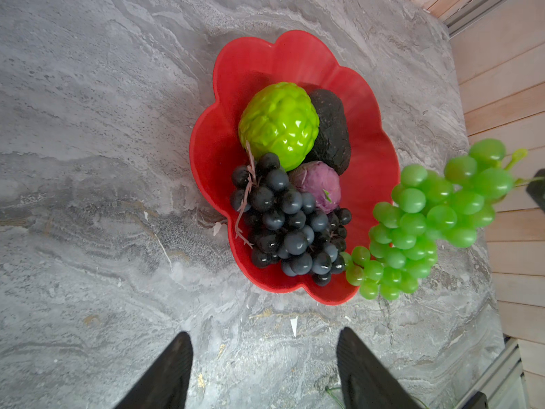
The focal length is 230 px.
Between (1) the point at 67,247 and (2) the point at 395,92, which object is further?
(2) the point at 395,92

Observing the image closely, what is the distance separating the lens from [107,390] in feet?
0.534

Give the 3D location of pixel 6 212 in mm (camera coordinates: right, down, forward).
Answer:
(-180, 5, 148)

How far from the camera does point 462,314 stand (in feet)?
1.452

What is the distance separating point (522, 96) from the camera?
1.742 feet

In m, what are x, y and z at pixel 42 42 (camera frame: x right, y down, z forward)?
(-0.174, -0.115, 0.171)

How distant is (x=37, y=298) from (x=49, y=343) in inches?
1.21

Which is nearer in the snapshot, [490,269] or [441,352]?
[441,352]

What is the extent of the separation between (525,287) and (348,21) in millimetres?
660

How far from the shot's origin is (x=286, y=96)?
7.56 inches

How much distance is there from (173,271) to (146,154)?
0.098m

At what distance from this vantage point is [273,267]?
0.207m

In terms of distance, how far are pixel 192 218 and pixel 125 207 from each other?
5.4cm

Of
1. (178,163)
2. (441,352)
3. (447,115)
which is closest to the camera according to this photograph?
(178,163)

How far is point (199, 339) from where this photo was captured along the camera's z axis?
200 millimetres

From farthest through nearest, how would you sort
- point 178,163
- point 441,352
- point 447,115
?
point 447,115 → point 441,352 → point 178,163

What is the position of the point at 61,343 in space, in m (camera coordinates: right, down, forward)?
(-0.148, 0.091, 0.153)

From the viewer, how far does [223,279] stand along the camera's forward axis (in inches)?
8.58

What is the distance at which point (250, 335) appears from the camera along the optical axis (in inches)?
8.84

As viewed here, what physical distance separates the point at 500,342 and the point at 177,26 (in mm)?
792

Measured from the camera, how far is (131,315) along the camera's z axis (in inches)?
6.95

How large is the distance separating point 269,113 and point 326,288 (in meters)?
0.161

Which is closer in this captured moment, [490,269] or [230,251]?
[230,251]
